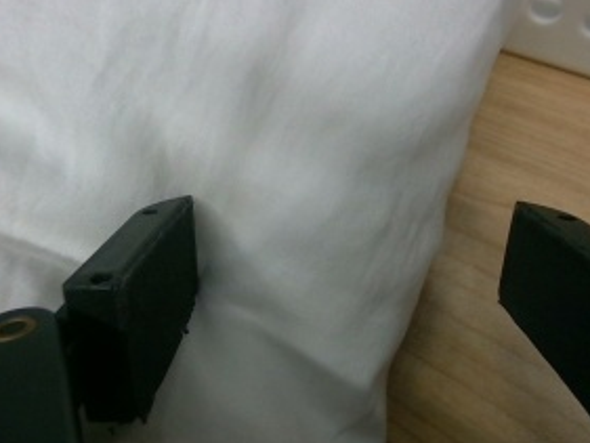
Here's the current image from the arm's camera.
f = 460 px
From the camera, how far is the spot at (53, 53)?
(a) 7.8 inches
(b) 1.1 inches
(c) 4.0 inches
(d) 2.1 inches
(c) 4.0 inches
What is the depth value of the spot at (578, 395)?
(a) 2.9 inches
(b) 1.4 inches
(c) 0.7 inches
(a) 2.9 inches
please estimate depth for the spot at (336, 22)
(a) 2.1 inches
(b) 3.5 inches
(b) 3.5 inches
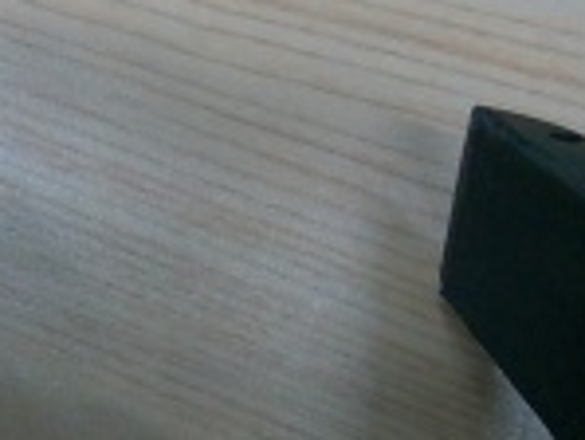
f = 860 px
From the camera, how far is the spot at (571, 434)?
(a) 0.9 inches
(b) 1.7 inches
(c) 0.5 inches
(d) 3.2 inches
(d) 3.2 inches
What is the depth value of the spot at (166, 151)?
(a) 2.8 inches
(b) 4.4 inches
(b) 4.4 inches
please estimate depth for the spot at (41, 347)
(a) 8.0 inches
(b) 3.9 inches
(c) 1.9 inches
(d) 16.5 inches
(b) 3.9 inches
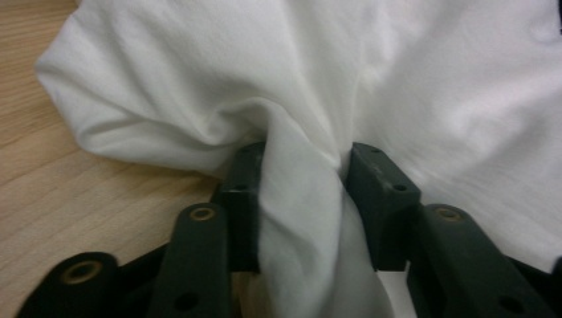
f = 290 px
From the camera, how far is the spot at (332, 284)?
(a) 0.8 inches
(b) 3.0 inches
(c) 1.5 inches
(b) 3.0 inches
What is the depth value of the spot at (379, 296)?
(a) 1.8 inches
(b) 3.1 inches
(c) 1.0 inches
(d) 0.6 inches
(b) 3.1 inches
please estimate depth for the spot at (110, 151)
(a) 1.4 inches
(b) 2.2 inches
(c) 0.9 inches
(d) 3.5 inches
(d) 3.5 inches
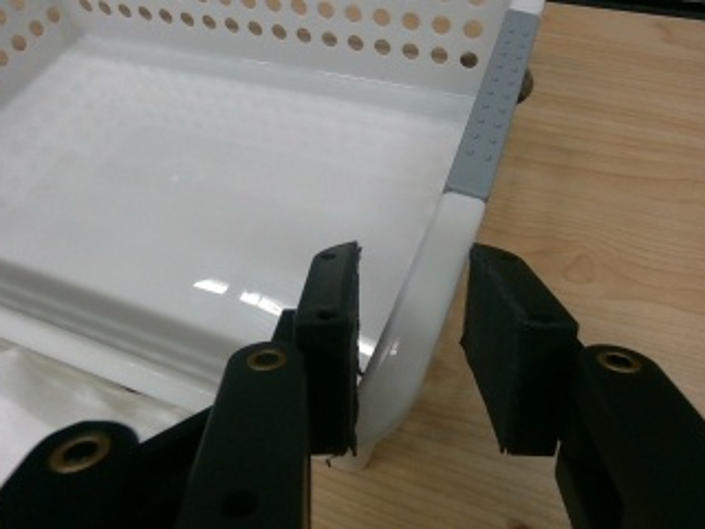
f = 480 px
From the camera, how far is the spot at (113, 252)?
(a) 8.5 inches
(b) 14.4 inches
(a) 8.5 inches
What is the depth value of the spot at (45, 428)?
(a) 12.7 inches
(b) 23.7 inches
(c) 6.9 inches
(c) 6.9 inches
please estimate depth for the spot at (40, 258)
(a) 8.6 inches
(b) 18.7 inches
(a) 8.6 inches
